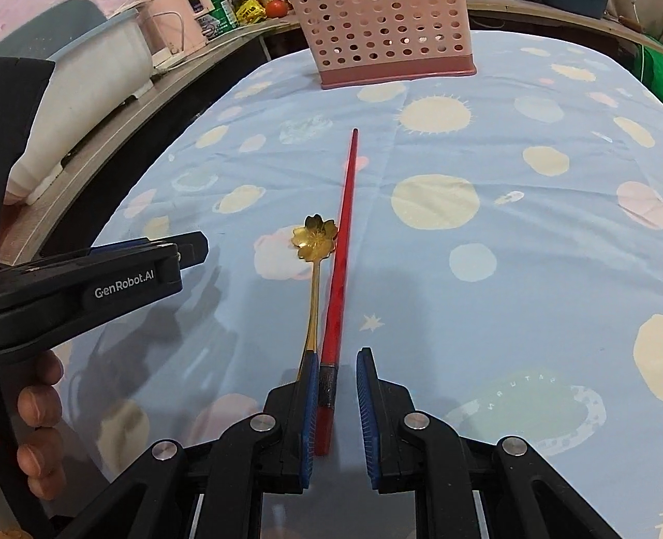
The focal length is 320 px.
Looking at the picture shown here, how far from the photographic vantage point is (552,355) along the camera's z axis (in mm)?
111

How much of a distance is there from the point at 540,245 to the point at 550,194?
0.044m

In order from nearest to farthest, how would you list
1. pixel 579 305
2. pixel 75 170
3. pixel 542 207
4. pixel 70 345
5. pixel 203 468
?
pixel 203 468
pixel 579 305
pixel 542 207
pixel 70 345
pixel 75 170

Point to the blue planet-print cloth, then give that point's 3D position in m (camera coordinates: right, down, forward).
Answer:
(489,245), at (0.083, -0.013, 0.154)

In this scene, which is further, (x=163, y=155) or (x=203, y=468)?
(x=163, y=155)

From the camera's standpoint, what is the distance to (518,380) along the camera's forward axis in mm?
111

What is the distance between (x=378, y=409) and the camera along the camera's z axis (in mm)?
82

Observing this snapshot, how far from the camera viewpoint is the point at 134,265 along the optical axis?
10.0cm

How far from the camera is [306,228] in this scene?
188 millimetres

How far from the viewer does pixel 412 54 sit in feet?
0.928

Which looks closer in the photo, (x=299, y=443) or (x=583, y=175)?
(x=299, y=443)

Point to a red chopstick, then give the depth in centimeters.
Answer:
(341, 234), 18.4 centimeters

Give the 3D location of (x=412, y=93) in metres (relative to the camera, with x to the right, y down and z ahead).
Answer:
(0.079, -0.174, 0.275)

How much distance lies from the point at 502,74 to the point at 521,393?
0.330 m

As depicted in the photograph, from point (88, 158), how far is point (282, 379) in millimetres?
396

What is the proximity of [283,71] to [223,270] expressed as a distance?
0.411m

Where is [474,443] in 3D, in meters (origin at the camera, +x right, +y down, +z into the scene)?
(0.038, 0.046, 0.070)

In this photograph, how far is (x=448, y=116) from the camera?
235 millimetres

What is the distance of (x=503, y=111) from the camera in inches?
8.75

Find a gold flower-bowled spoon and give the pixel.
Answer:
[315,239]
